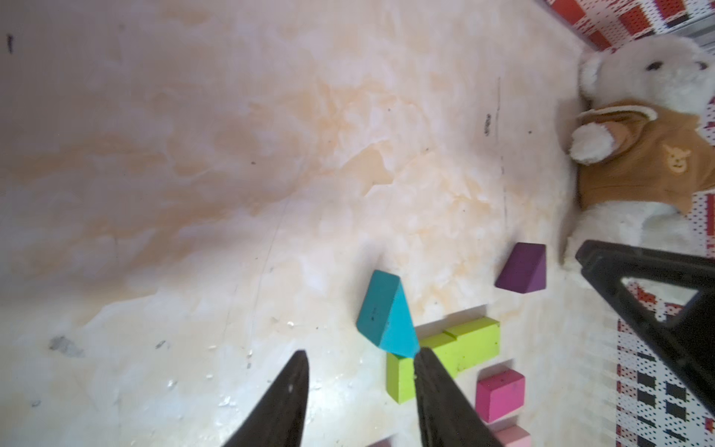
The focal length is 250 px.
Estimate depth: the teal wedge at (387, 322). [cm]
The camera is 15.1 cm from the teal wedge at (387, 322).
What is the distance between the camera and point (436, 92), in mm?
I'd estimate 210 mm.
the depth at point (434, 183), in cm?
Around 21.0 cm.
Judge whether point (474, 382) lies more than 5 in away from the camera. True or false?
True
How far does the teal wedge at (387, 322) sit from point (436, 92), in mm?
Roughly 174 mm in a straight line.
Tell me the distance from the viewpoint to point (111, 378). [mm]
111 mm.
